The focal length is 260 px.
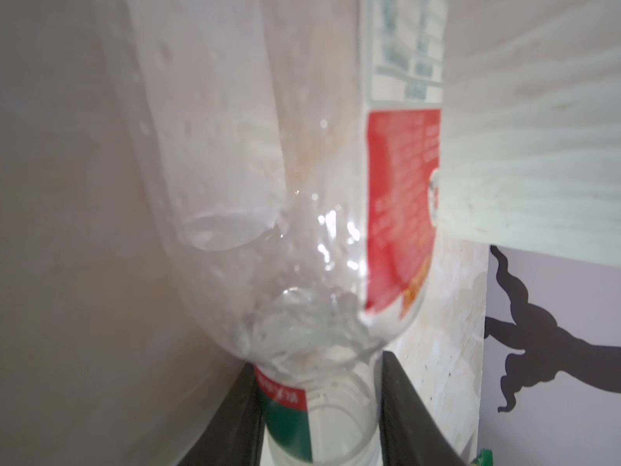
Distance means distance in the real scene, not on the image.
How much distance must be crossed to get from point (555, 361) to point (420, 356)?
0.975 ft

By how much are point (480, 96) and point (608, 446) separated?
0.485m

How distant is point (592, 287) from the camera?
319 millimetres

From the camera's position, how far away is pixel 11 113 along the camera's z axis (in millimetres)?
54

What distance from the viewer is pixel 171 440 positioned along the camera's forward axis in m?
0.085

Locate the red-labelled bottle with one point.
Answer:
(304,242)

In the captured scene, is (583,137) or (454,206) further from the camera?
(454,206)

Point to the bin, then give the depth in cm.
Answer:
(545, 141), 9.3 cm

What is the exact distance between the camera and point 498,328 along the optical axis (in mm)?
401

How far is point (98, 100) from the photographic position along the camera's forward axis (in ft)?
0.204

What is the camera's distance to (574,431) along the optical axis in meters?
0.349

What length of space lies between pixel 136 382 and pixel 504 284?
1.528ft

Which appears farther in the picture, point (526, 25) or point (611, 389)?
point (611, 389)

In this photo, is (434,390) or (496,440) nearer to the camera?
(434,390)

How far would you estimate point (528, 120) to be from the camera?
93 mm

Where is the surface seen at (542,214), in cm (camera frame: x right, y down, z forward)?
(10.3, -0.8, 11.3)

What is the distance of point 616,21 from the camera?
2.74 inches

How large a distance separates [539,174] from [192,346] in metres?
0.142

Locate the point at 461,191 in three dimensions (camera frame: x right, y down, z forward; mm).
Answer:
(77, -20, 130)
